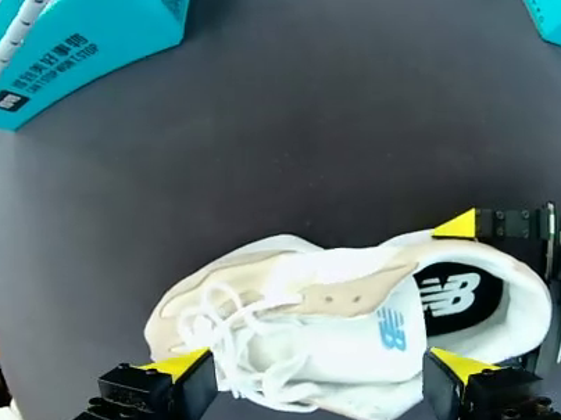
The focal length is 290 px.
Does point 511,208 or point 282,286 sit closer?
point 282,286

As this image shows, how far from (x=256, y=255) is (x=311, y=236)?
0.053 metres

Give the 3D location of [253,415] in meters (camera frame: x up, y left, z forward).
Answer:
(-0.202, 0.034, 0.240)

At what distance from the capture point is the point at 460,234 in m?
0.177

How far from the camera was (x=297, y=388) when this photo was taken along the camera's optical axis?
14.2 cm

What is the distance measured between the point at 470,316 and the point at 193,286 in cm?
20.2

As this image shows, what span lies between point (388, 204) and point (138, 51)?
0.304 metres

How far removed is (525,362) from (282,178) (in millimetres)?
243

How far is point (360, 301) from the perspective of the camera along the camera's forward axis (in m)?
0.129

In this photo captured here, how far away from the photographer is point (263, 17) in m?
0.254

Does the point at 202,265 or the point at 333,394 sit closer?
the point at 333,394

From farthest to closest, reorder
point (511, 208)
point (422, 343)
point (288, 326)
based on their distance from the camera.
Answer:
point (511, 208)
point (288, 326)
point (422, 343)

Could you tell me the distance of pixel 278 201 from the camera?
0.797 feet

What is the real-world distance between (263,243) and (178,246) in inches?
3.30

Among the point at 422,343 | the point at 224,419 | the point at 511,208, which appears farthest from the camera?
the point at 224,419

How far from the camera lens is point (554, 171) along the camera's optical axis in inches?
7.70

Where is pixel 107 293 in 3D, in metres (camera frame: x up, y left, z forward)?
(-0.084, 0.194, 0.275)

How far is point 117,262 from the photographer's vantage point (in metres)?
0.272

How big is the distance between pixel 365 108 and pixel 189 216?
18.0 centimetres

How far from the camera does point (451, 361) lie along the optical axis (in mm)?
80

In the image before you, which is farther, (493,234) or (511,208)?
(511,208)

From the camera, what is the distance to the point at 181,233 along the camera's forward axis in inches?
10.16

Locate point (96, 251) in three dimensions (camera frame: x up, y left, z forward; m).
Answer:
(-0.039, 0.207, 0.279)
